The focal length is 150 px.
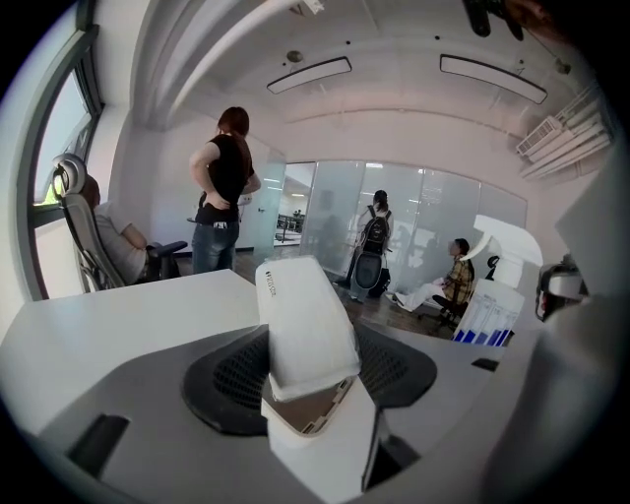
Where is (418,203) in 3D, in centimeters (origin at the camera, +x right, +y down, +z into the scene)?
(185.0, -83.2, 217.6)

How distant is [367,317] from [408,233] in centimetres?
164.7

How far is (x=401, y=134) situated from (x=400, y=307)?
118.63 inches

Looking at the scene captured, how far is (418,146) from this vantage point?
196.4 cm

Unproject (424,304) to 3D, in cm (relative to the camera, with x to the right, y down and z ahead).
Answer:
(188.5, 88.9, 205.0)

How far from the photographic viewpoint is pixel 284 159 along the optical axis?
333.7 centimetres

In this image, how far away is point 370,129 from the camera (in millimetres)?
2310

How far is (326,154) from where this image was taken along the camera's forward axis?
2848mm

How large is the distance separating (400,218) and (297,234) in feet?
8.56

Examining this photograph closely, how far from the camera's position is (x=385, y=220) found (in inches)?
66.37

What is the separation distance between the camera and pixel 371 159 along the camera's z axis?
95.91 inches

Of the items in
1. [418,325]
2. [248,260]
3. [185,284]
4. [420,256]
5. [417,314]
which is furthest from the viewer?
[248,260]

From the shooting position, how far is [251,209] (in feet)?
9.63

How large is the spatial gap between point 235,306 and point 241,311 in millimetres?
24

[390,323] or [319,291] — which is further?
[390,323]

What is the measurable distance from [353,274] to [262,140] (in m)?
3.27

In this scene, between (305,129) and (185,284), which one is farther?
(305,129)

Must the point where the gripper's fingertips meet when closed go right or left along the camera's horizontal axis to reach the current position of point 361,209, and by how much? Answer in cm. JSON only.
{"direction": "right", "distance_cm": 95.2}

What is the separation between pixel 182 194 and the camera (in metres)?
1.78

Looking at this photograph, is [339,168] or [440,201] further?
[339,168]

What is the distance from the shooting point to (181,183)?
1.73 metres

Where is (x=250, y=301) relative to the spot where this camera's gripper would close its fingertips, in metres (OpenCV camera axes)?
(-0.165, 0.077, 0.247)

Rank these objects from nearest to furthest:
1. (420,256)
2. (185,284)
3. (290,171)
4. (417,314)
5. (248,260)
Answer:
(185,284), (417,314), (420,256), (248,260), (290,171)

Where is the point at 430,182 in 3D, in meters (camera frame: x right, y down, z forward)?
(2.046, -1.185, 2.019)

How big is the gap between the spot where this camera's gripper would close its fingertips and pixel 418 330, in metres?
2.05

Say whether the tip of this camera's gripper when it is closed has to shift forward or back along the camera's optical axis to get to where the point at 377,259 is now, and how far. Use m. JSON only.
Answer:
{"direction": "forward", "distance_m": 1.658}

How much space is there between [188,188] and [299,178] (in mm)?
2367
